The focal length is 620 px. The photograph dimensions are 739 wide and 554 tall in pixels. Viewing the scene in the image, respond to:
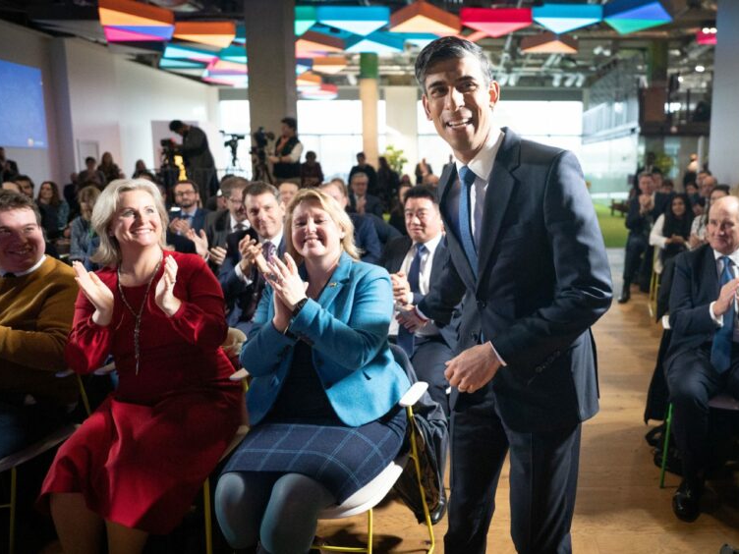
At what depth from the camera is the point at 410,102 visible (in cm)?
2414

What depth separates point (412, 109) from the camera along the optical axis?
24.0 metres

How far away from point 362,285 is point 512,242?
34.5 inches

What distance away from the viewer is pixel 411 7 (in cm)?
1012

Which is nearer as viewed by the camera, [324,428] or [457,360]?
[457,360]

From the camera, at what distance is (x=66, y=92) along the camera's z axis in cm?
1440

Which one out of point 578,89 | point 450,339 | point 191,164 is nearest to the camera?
point 450,339

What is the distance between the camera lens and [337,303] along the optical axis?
218cm

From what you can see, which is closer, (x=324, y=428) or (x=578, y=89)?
(x=324, y=428)

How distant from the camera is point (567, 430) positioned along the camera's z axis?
1529mm

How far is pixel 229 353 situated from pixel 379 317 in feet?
3.10

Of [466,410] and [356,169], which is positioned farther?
[356,169]

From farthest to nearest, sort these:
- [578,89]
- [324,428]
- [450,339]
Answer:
[578,89]
[450,339]
[324,428]

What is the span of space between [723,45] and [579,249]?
851 cm

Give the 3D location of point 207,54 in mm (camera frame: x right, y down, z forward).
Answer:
(-3801, -5236, 14548)

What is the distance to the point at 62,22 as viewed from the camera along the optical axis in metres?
11.7

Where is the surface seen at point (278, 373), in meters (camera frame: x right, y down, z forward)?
(-0.31, 0.33, 2.14)

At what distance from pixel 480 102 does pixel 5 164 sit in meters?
10.8

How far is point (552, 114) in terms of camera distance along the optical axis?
2714 centimetres

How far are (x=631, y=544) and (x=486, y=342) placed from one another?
162 centimetres

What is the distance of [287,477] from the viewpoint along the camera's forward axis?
188 cm

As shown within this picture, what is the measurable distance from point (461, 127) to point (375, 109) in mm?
18116

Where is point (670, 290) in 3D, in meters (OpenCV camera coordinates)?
(1.60, 0.07, 3.24)
